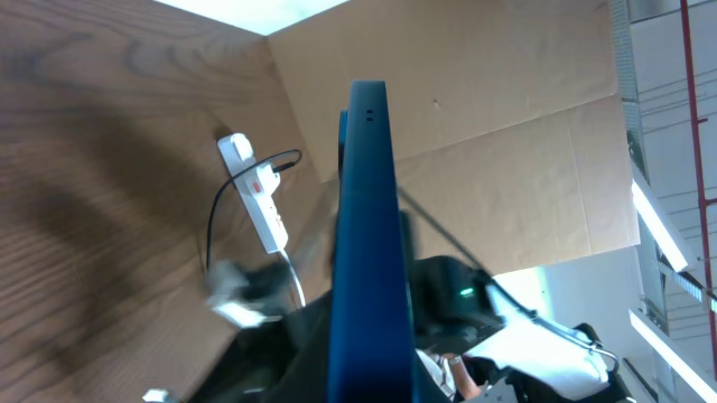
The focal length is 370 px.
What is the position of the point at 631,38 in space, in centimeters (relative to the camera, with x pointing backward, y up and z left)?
(-271.5, 123.2, -203.5)

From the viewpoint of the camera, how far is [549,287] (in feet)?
12.037

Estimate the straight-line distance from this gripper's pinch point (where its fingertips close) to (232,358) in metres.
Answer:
0.221

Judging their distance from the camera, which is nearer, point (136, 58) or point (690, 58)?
point (136, 58)

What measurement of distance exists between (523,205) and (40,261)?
3.157ft

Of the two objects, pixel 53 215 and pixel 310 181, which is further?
pixel 310 181

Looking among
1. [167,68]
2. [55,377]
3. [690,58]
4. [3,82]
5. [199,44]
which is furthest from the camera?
[690,58]

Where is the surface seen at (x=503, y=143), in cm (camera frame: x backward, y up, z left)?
(-91.7, 14.7, -35.9)

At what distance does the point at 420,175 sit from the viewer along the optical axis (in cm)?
97.6

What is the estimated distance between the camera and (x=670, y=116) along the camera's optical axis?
280.0 cm

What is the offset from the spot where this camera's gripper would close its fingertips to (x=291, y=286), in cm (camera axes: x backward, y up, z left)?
(-57.6, -12.2, 12.7)

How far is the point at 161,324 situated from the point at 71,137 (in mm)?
198

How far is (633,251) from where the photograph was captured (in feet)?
11.324

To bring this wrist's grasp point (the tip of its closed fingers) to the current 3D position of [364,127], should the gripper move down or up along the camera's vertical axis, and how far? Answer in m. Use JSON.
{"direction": "up", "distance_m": 0.056}

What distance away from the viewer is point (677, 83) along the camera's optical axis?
8.930 ft

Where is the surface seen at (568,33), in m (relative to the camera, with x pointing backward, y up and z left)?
(-0.809, 0.379, -0.465)

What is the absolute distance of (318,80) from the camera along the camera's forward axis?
3.072ft

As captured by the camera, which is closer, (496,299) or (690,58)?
(496,299)

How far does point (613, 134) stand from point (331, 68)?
0.708m

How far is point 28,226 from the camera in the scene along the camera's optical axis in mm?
274

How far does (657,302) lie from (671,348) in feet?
1.603

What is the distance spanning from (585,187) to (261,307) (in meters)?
0.936

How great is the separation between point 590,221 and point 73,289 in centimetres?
106.2

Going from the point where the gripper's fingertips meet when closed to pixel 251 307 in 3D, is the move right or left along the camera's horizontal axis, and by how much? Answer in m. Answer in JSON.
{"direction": "left", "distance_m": 0.072}

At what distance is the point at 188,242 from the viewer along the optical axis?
441mm

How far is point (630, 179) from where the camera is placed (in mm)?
899

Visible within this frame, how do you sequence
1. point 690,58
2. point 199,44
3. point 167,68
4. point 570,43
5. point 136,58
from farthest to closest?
point 690,58 > point 570,43 > point 199,44 > point 167,68 > point 136,58
